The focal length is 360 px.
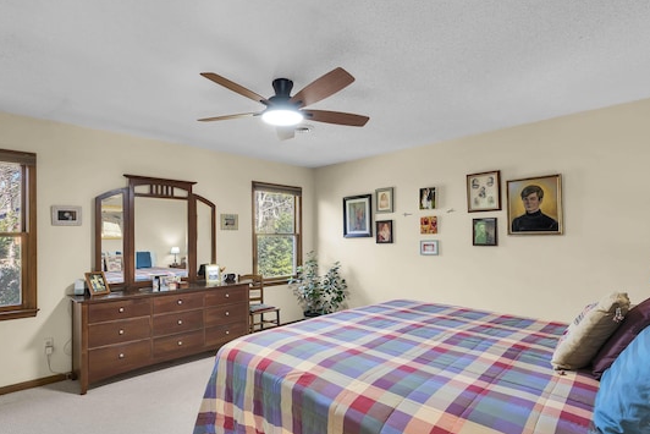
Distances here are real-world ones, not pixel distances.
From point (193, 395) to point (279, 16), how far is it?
116 inches

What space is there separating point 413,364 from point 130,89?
2.76 m

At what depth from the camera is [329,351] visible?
1.93m

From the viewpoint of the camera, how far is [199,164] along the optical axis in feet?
14.8

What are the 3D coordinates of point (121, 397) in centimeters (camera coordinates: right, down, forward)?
(-176, 156, 291)

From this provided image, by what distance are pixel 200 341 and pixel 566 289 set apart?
12.4 feet

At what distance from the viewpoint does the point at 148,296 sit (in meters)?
3.44

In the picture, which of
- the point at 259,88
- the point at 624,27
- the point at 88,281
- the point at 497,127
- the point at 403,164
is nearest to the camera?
the point at 624,27

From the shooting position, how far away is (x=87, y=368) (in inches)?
118

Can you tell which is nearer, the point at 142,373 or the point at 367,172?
the point at 142,373

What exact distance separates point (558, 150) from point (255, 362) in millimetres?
3465

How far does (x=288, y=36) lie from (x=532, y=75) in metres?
1.79

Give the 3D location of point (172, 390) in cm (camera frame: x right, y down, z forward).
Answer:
(-137, 156, 306)

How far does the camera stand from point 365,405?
1380 mm

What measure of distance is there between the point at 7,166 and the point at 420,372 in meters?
3.89

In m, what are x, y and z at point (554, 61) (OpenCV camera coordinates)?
(1.50, -1.02, 2.49)

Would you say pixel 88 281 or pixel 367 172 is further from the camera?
pixel 367 172

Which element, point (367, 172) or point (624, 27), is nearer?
point (624, 27)

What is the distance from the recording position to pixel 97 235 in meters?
3.61

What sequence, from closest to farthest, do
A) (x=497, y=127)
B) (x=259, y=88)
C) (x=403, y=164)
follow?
1. (x=259, y=88)
2. (x=497, y=127)
3. (x=403, y=164)

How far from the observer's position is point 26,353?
3.11m

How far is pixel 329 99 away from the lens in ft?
10.0

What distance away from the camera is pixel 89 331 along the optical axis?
3040 millimetres
